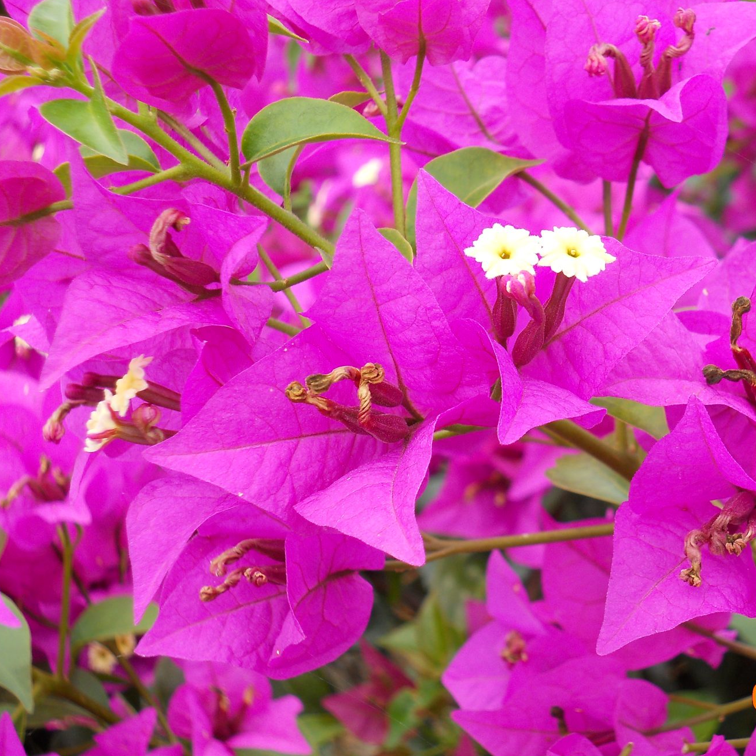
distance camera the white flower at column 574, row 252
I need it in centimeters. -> Around 17.4 cm.
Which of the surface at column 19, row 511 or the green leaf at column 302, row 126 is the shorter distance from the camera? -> Looks like the green leaf at column 302, row 126.
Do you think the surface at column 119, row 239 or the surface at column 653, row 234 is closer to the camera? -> The surface at column 119, row 239, it seems.
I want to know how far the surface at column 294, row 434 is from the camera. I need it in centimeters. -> Depth: 17.4 cm.
